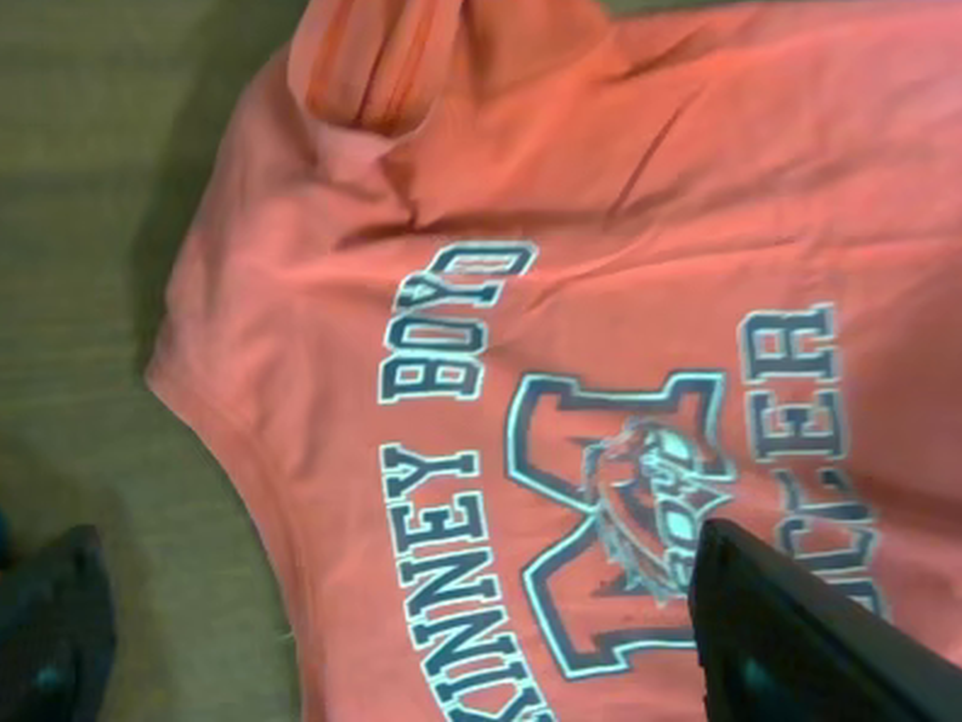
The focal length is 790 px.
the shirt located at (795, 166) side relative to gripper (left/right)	right
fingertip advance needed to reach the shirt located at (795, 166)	12.0 inches
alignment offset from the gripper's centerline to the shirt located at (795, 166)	7.5 inches to the right / 1.8 inches down
